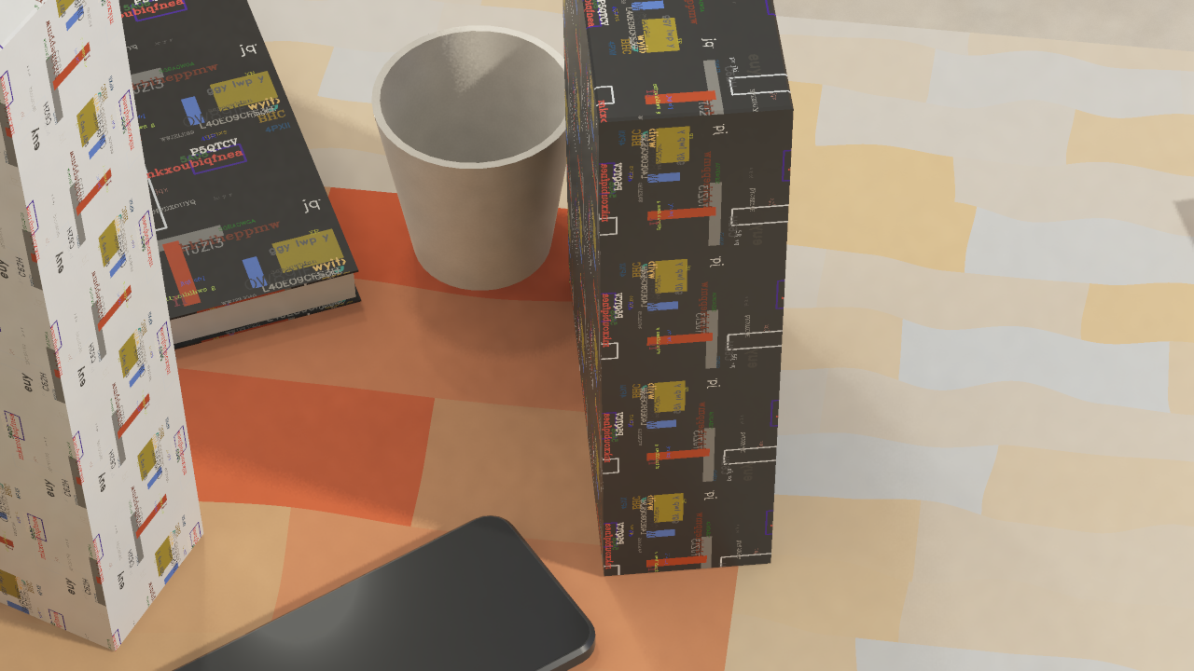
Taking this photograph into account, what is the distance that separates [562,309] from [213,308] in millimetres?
130

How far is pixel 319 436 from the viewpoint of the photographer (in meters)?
1.170

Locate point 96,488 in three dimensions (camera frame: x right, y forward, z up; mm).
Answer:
(-162, 1049, -50)

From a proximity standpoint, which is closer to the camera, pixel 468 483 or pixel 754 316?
pixel 754 316

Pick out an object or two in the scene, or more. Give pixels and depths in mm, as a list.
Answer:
- box (678, 271): 1013 mm

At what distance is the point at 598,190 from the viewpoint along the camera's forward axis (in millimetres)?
988

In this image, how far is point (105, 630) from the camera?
3.603 feet

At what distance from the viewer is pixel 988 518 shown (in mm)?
1142

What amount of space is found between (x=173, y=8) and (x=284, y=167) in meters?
0.103

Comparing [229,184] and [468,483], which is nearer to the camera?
[468,483]

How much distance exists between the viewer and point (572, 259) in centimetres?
118.4

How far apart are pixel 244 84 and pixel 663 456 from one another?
11.16 inches

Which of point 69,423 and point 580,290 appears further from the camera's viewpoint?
point 580,290

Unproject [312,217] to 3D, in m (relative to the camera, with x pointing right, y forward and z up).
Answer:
(-0.107, 1.219, 0.044)

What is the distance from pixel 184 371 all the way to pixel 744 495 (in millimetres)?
226

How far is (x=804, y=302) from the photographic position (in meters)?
1.212

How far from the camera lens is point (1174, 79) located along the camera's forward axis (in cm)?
129.0

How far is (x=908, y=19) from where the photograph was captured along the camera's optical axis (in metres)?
2.319
